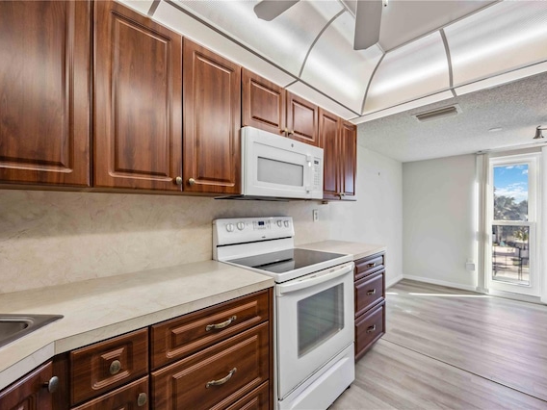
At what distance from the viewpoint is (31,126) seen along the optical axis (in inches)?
34.9

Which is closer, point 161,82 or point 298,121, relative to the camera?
point 161,82

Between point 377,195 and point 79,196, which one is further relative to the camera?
point 377,195

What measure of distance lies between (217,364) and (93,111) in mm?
1191

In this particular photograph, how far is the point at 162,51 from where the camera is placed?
1.22 meters

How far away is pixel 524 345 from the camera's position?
7.86 ft

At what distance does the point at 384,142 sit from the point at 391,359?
252 centimetres

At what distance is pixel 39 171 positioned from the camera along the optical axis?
91cm

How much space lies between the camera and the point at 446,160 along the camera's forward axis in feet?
13.7

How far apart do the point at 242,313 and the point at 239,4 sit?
5.46ft

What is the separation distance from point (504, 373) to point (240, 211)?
8.13ft

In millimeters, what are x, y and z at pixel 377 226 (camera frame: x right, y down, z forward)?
(1616, 338, 3876)

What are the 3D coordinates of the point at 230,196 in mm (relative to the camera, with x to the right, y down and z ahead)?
(-284, -54, 1656)

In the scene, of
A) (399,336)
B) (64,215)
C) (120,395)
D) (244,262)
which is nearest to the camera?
(120,395)

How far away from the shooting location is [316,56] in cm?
186

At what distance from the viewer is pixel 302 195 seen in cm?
186

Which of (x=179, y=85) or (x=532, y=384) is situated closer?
(x=179, y=85)

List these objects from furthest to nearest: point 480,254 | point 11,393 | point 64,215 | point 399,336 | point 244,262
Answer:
1. point 480,254
2. point 399,336
3. point 244,262
4. point 64,215
5. point 11,393

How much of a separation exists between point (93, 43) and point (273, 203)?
1.54 metres

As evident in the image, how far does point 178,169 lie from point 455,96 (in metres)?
2.21

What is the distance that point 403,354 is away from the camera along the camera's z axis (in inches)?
89.1

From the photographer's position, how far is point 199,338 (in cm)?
104

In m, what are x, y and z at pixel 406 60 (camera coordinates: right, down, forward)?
(1.09, -1.18, 2.03)
